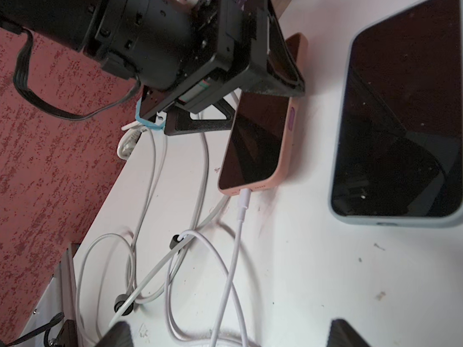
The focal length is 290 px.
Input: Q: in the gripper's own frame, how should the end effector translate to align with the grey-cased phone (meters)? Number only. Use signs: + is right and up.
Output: [+0.106, +0.045]
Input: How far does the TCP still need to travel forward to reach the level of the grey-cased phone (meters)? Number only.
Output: 0.109
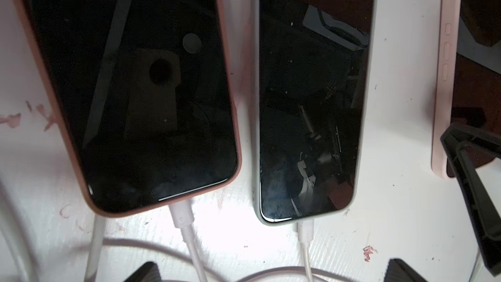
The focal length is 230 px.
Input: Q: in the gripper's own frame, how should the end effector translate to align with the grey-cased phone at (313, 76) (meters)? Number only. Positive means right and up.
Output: [+0.024, +0.056]
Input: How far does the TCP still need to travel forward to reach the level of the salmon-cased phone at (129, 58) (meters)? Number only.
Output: 0.042
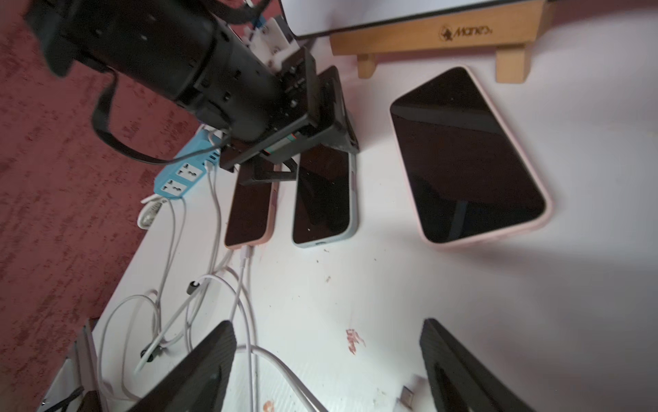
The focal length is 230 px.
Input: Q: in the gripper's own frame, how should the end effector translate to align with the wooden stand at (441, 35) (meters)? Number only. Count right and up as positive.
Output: [+0.085, +0.115]
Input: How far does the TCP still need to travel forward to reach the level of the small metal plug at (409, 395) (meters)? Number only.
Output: 0.016
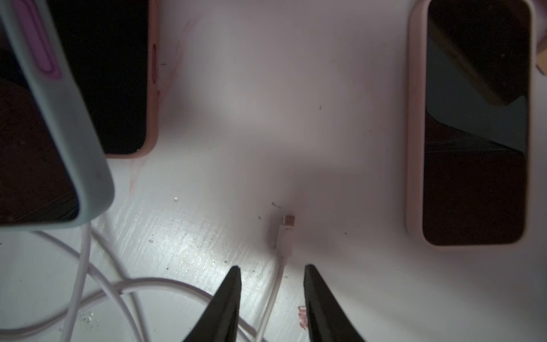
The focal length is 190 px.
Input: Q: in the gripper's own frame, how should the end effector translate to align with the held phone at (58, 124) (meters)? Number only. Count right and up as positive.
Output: [-0.062, +0.074]
